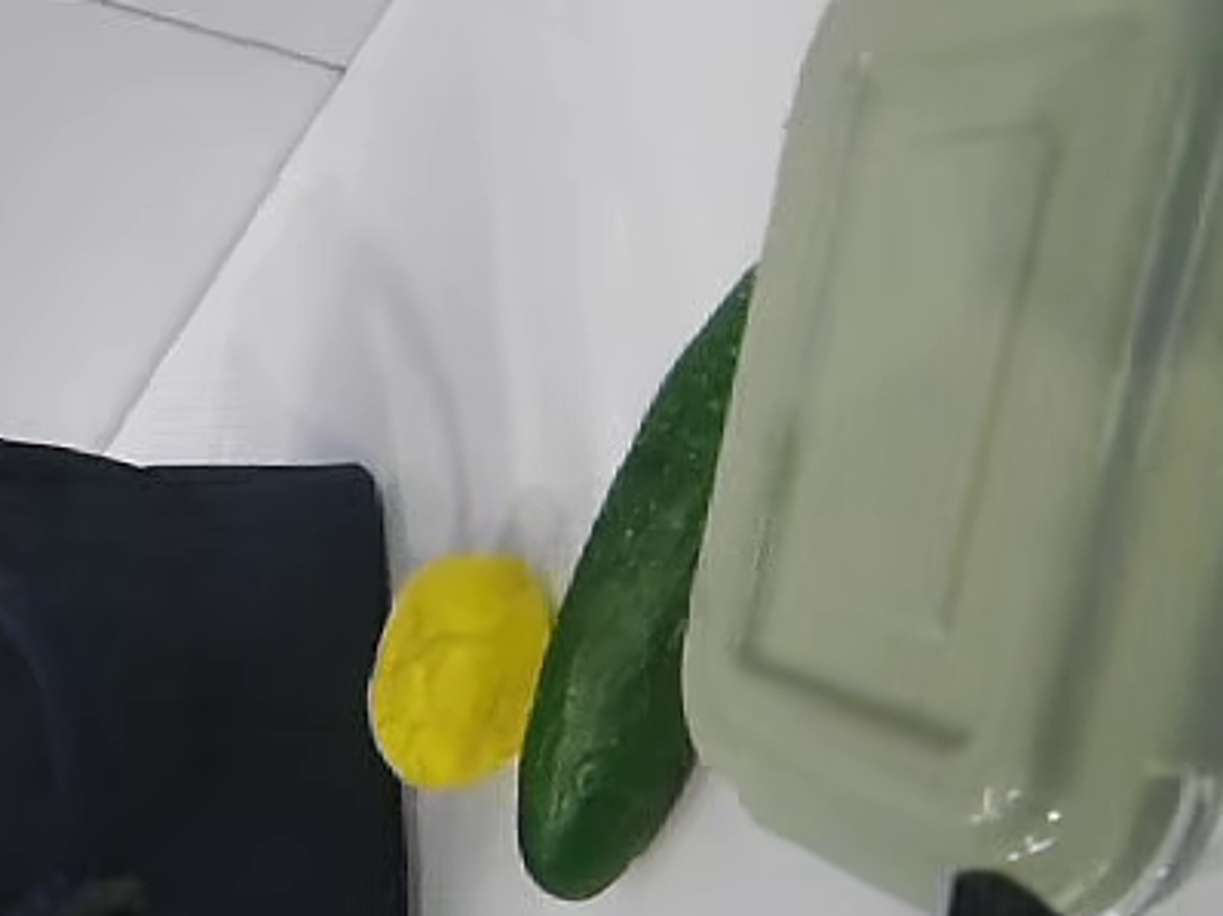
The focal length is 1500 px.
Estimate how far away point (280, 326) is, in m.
0.649
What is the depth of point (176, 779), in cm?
43.3
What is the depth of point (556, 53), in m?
0.451
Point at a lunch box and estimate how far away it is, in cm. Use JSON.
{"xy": [1034, 412], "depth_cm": 19.5}
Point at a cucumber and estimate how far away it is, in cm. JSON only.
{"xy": [620, 638], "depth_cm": 32.1}
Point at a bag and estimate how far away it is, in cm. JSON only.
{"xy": [50, 782], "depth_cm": 39.2}
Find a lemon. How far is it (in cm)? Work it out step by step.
Location: (458, 672)
Edges: (427, 787), (487, 553)
Size in the image = sqrt((487 - 427)^2 + (787 - 553)^2) = 242 px
Physical size ≈ 6.7 cm
Depth = focal length * physical size / size in the image = 1500 * 6.7 / 242 = 41.5 cm
